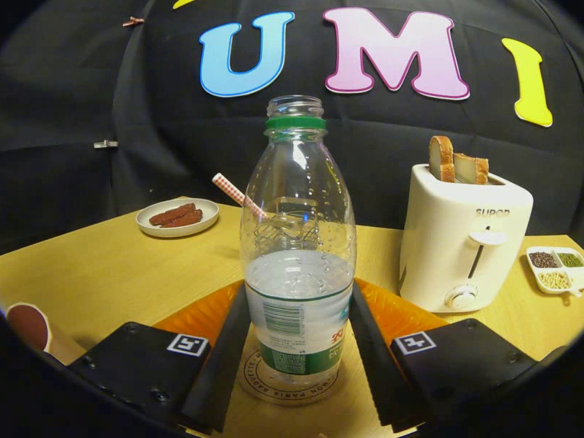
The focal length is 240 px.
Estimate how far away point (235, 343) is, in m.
0.082
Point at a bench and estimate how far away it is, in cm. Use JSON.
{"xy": [122, 265], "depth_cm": 28.6}
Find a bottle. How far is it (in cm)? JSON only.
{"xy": [299, 243], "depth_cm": 9.8}
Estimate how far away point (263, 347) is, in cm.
11.0
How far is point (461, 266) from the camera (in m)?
0.163
